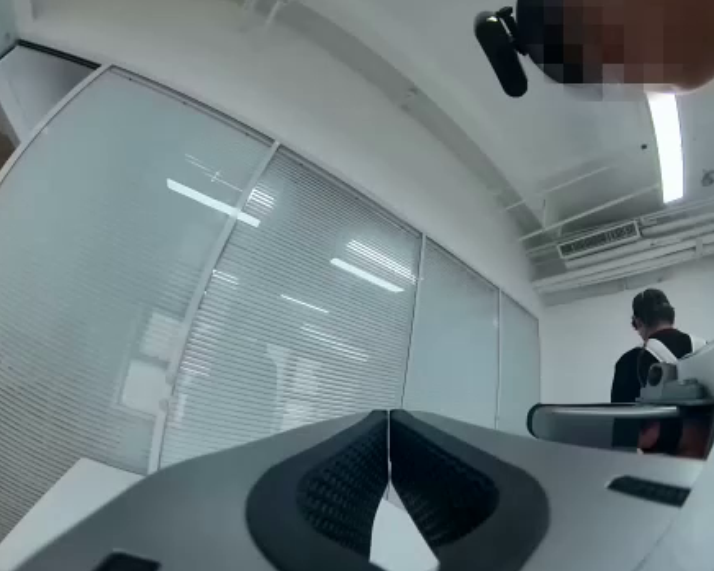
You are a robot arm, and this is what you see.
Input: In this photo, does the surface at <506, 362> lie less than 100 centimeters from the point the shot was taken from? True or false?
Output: false
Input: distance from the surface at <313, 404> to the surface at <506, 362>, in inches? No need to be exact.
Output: ~72 inches
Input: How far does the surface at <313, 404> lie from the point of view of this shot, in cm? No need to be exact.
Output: ~102 centimeters
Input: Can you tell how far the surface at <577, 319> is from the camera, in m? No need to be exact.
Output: ~2.31 meters
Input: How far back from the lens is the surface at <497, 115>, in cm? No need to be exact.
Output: ~167 centimeters
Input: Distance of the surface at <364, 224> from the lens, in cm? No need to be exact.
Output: ~140 centimeters
